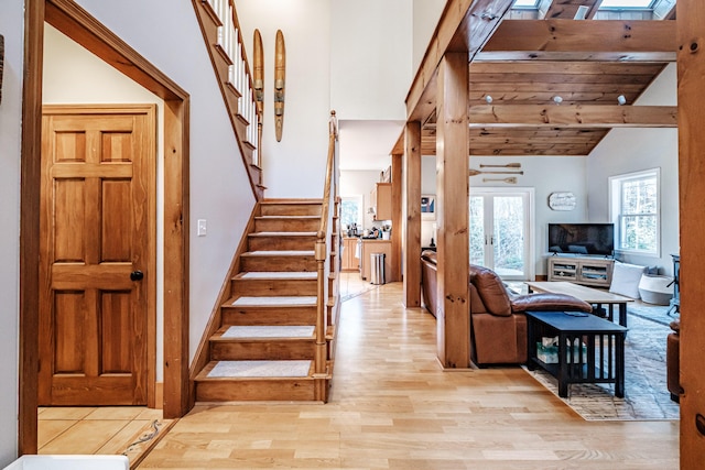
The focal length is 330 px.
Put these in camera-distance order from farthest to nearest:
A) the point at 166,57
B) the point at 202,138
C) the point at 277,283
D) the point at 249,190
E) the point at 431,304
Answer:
1. the point at 431,304
2. the point at 249,190
3. the point at 277,283
4. the point at 202,138
5. the point at 166,57

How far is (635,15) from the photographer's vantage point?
5098mm

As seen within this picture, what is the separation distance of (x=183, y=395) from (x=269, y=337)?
68 centimetres

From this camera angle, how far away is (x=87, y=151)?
237cm

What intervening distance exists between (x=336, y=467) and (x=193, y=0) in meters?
3.14

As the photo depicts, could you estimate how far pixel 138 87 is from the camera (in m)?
2.39

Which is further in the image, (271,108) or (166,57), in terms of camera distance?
(271,108)

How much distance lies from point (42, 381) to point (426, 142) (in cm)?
701

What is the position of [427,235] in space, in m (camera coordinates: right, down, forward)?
(1.76, 0.00, 7.78)

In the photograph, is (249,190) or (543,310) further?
(249,190)

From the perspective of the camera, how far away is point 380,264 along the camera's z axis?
7000mm

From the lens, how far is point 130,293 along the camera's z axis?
2377 mm

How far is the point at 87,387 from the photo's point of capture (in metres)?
2.38

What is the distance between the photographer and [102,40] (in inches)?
60.7

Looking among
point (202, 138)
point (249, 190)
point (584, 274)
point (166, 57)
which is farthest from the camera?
point (584, 274)

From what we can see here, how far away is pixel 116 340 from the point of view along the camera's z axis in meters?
2.38

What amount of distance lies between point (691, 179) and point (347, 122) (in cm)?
484

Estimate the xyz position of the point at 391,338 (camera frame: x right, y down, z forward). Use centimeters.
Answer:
(44, 116, 372)

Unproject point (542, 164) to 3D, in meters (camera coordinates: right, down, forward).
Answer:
(4.41, -1.64, 7.73)

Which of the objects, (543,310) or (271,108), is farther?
(271,108)

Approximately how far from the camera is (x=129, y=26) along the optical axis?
5.63ft

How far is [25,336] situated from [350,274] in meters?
7.37

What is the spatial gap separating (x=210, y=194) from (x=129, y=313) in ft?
3.42
